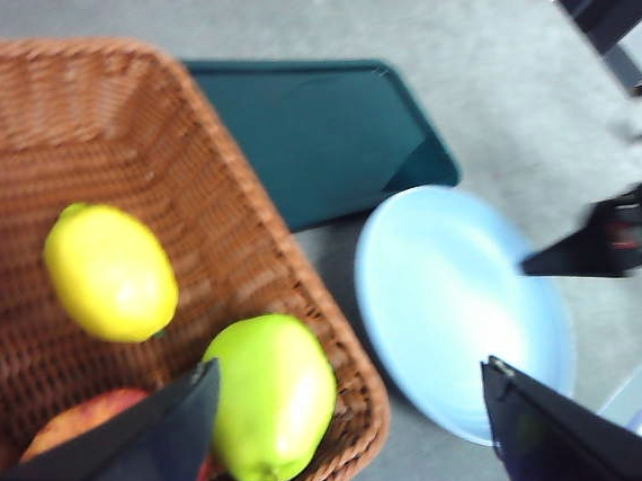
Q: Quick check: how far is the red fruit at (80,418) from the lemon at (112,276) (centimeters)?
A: 6.8
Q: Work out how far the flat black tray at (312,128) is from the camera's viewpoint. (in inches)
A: 17.9
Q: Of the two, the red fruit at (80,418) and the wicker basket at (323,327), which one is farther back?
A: wicker basket
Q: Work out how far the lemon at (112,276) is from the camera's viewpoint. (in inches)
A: 9.7
